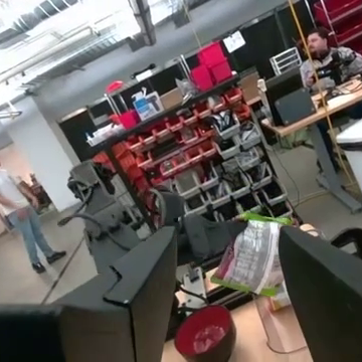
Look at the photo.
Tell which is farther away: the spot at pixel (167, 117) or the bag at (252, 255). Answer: The spot at pixel (167, 117).
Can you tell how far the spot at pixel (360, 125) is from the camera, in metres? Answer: 1.98 m.
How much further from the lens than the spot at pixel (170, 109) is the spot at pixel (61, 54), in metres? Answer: 2.42 m.
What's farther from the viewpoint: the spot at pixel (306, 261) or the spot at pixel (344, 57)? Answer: The spot at pixel (344, 57).
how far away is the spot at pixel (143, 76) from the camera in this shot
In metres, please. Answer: 4.13 m.
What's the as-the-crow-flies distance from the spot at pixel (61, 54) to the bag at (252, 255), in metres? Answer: 4.83 m.
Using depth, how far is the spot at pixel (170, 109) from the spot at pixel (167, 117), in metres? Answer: 0.06 m.
